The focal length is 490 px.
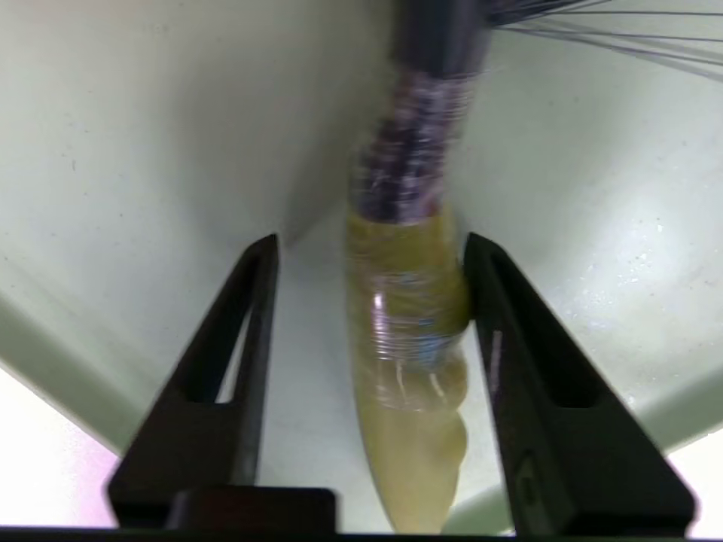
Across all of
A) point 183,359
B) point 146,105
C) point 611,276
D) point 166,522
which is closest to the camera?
point 166,522

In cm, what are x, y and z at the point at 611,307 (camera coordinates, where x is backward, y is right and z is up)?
(-14.3, 7.1, -1.0)

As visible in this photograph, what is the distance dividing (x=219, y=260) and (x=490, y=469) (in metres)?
0.113

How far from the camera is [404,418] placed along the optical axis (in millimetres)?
131

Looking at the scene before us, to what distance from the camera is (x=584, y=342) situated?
14.8cm

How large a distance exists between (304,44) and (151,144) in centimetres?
4.3

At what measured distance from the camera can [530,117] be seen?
0.389 ft

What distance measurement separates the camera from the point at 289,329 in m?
0.137

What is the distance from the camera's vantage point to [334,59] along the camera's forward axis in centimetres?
10.9

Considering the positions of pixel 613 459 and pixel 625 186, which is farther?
pixel 625 186

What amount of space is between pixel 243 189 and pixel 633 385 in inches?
5.16

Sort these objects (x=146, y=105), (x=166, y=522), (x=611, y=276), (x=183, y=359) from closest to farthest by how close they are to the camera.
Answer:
1. (x=166, y=522)
2. (x=183, y=359)
3. (x=146, y=105)
4. (x=611, y=276)

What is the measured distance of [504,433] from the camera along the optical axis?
0.318ft

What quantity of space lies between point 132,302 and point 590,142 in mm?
125

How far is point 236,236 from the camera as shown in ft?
0.407

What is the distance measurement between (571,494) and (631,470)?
0.034ft

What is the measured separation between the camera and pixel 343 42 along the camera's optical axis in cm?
10.8

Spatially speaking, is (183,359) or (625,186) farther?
(625,186)

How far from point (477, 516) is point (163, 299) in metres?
0.129

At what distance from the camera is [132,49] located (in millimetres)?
104

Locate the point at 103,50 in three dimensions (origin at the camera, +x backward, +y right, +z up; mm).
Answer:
(-104, -57, 49)

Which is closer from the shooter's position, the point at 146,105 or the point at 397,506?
the point at 146,105

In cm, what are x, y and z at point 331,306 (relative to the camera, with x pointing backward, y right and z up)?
(-13.5, -0.8, -1.0)
